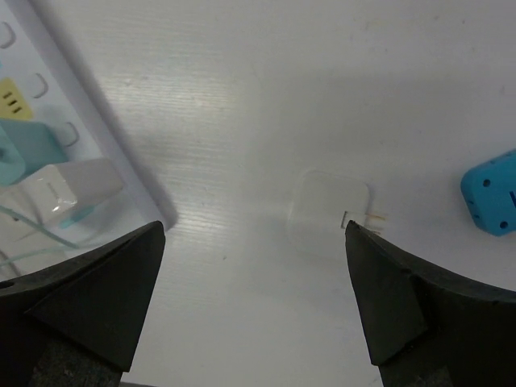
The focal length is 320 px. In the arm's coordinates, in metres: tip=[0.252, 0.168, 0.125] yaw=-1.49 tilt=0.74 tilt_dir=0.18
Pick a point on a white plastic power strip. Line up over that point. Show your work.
White plastic power strip: pixel (33, 62)
Where the gripper would land: (273, 195)
Offset right in the image ≈ -0.176 m
Offset up in the image ≈ 0.103 m
Image right, in the arm's axes = (cos(yaw), sin(yaw)) = (cos(-1.49), sin(-1.49)) = (0.081, -0.997)
Image up, in the arm's axes = (-sin(yaw), cos(yaw)) = (0.997, 0.081)
Move = offset right × image right + offset up × image up = -0.176 × (0.081, -0.997) + 0.103 × (0.997, 0.081) = (0.088, 0.184) m
Goal = tip + move = (0.252, 0.168) + (0.088, 0.184) = (0.340, 0.352) m
Length of the move = √(0.088² + 0.184²) = 0.204 m
Lined up before the move (within 0.02 m)? 0.204 ≥ 0.02, so no
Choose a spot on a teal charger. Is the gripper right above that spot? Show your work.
Teal charger: pixel (29, 147)
Where the gripper would land: (273, 195)
Offset right in the image ≈ -0.159 m
Offset up in the image ≈ 0.040 m
Image right, in the arm's axes = (cos(yaw), sin(yaw)) = (cos(-1.49), sin(-1.49)) = (0.081, -0.997)
Image up, in the arm's axes = (-sin(yaw), cos(yaw)) = (0.997, 0.081)
Move = offset right × image right + offset up × image up = -0.159 × (0.081, -0.997) + 0.040 × (0.997, 0.081) = (0.027, 0.162) m
Goal = tip + move = (0.252, 0.168) + (0.027, 0.162) = (0.279, 0.330) m
Length of the move = √(0.027² + 0.162²) = 0.164 m
Lined up (within 0.02 m)? 0.164 ≥ 0.02, so no
